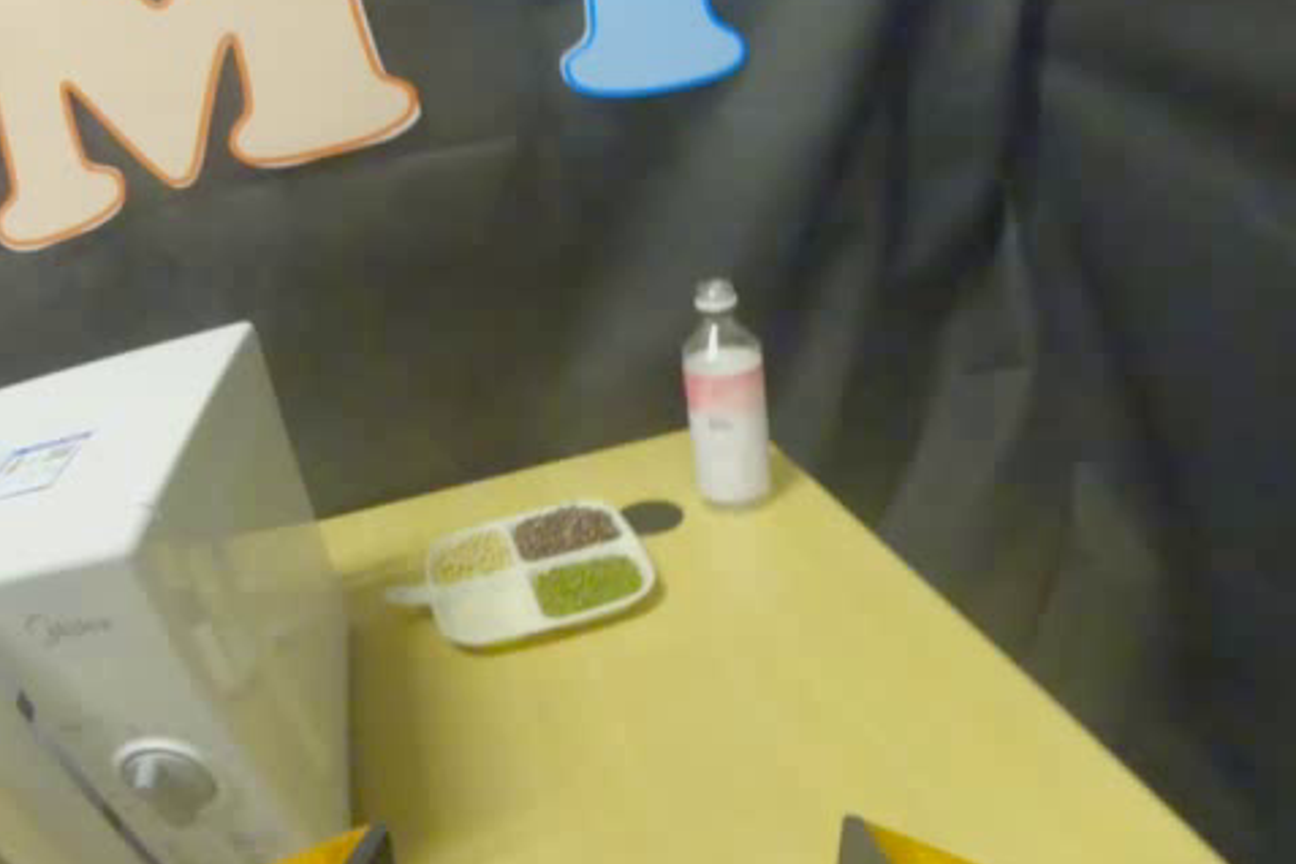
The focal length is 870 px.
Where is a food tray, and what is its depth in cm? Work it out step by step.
Position in the image: (536, 574)
Opposite edges: (412, 604), (641, 547)
Size in the image = sqrt((641 - 412)**2 + (604 - 547)**2) = 236 px
Actual size ~ 16.9 cm
Depth = focal length * actual size / size in the image = 870 * 16.9 / 236 = 62.3 cm
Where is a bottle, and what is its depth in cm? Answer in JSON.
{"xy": [729, 411], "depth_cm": 61.7}
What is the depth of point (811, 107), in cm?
65.6
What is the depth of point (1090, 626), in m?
0.84
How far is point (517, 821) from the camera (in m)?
0.41
